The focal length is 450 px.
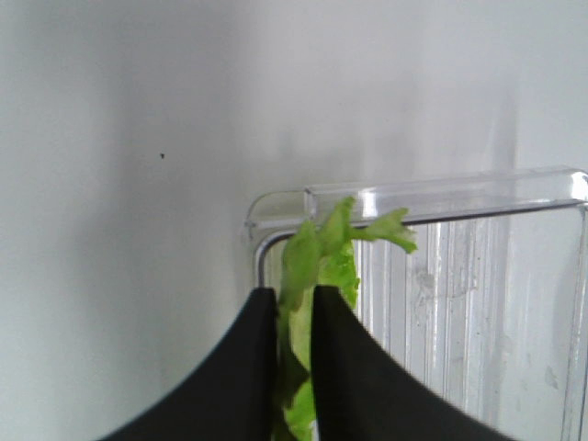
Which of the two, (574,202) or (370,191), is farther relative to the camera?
(574,202)

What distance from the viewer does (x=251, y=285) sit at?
0.185 metres

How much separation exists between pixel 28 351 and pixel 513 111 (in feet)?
0.739

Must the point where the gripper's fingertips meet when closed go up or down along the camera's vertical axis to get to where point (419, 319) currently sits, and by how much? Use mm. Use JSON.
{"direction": "down", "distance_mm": 24}

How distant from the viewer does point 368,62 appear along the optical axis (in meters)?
0.188

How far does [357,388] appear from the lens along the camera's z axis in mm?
73

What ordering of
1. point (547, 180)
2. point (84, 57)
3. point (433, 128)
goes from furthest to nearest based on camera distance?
point (547, 180) → point (433, 128) → point (84, 57)

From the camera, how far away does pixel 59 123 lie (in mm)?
154

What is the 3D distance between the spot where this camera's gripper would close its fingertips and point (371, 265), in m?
0.089

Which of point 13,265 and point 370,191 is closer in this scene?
point 13,265

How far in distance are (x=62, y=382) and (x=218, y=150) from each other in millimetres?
102

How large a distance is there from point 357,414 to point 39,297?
136 millimetres

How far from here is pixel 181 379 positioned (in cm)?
18.1

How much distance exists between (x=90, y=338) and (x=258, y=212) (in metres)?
0.077

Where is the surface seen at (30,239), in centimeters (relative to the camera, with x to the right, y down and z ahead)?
(-8.9, 1.3, 15.6)

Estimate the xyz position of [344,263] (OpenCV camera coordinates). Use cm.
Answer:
(2.3, 2.7, 19.4)

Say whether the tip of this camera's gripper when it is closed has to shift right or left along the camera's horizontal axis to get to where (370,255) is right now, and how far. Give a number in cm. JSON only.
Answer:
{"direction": "right", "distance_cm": 3.5}

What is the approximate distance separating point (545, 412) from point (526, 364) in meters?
0.035

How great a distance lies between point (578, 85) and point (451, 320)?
0.131 meters

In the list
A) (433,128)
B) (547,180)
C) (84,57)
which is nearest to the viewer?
(84,57)

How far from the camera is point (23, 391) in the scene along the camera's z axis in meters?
0.163

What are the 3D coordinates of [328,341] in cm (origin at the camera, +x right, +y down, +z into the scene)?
(0.7, 2.8, 9.0)

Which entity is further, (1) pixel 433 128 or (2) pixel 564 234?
(2) pixel 564 234

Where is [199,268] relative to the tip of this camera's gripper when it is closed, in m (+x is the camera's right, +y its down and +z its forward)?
(-0.036, -0.005, 0.056)

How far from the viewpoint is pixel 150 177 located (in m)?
0.166

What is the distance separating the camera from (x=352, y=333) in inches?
3.60

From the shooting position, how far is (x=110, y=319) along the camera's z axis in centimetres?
16.9
